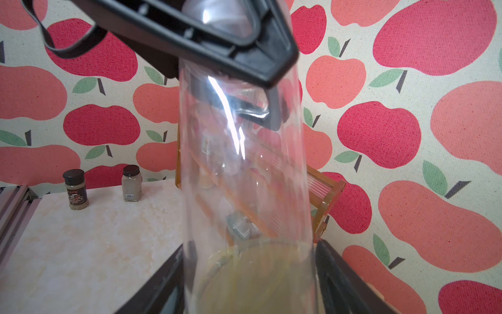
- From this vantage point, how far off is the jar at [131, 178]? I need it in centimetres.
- Looking through the camera, the jar at [131, 178] is about 53.6 centimetres away.
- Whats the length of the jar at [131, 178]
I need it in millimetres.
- End to end, the jar at [131, 178] spans about 112 millimetres.
